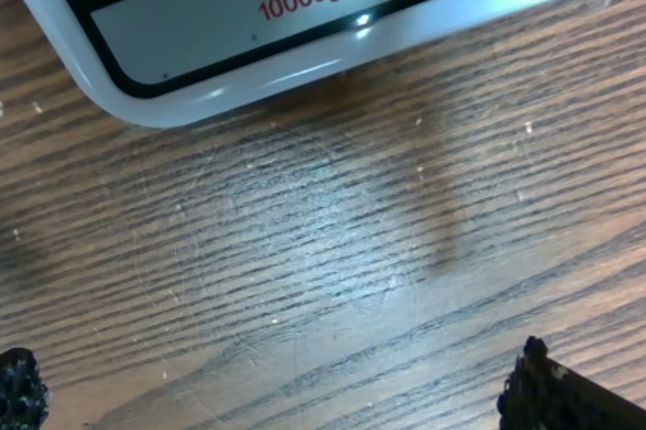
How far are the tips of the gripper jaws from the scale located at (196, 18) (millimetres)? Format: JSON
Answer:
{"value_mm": 66}
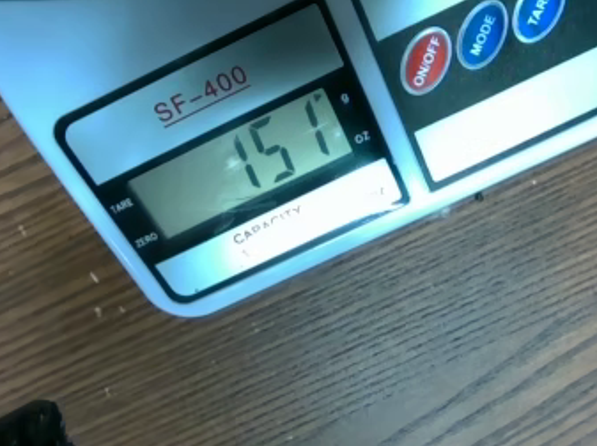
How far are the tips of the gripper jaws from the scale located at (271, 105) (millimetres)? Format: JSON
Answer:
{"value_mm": 76}
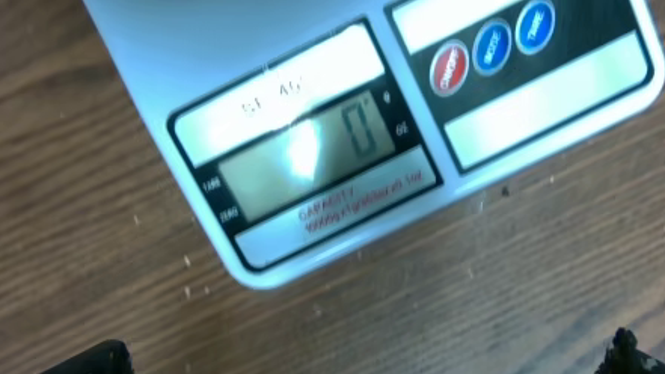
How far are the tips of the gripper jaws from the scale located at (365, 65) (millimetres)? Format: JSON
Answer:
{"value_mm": 89}
